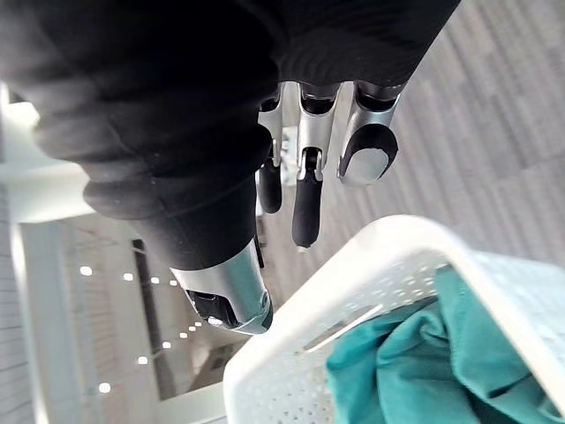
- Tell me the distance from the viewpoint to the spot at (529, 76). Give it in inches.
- Close to 25.0 inches.
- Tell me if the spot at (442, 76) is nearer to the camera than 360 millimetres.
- no
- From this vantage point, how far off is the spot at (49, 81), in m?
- That's 0.038 metres.
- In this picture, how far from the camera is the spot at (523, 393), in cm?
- Somewhere near 11.3 centimetres.
